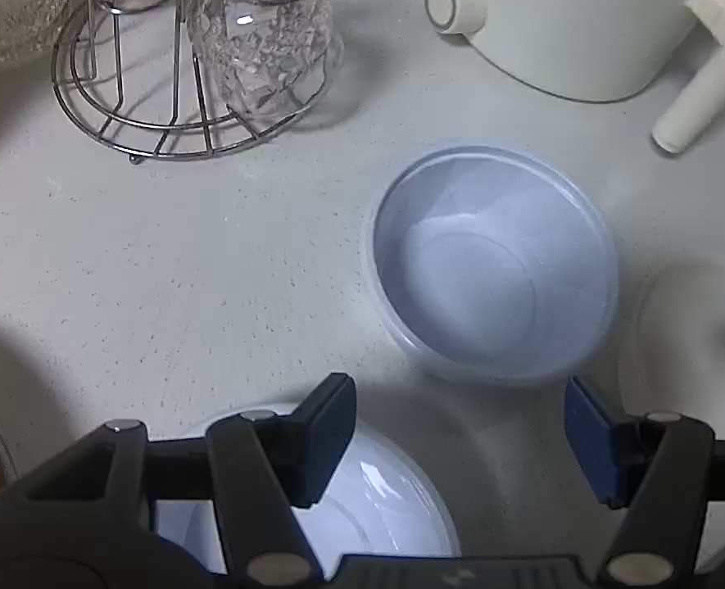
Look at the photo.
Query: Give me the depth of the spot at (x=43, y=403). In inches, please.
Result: The depth is 9.7 in.
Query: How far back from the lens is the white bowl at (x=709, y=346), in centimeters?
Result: It's about 29.9 cm away.
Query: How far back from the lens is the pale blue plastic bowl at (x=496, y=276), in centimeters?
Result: It's roughly 30.3 cm from the lens.
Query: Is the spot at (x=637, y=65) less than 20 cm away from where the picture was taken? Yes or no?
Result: No.
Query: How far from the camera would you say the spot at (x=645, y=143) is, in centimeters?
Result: About 35.7 cm from the camera.
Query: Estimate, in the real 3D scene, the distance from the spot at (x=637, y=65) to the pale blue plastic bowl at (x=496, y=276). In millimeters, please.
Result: Roughly 167 mm in a straight line.
